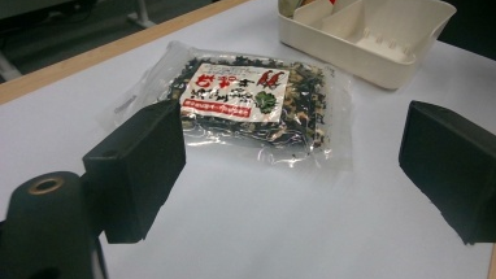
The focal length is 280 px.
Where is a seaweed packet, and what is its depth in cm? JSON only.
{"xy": [259, 101], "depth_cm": 32.6}
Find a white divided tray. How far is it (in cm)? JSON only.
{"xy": [372, 33], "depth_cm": 49.3}
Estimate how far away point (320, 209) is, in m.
0.264
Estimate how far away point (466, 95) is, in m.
0.412
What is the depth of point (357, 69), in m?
0.406
